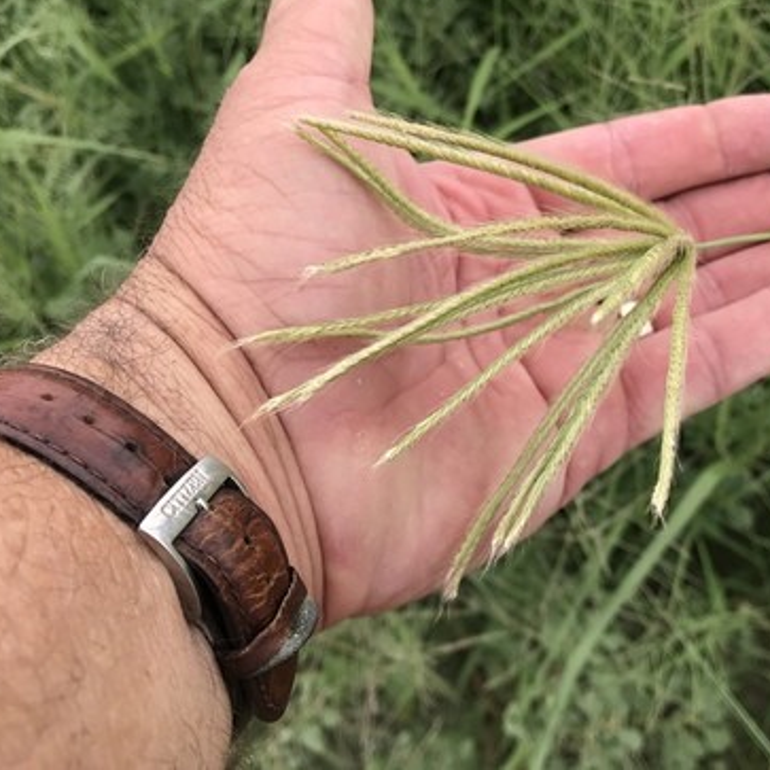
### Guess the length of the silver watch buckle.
1.2 inches.

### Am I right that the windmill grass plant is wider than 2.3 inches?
Yes.

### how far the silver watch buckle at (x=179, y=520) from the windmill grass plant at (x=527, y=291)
3.1 inches.

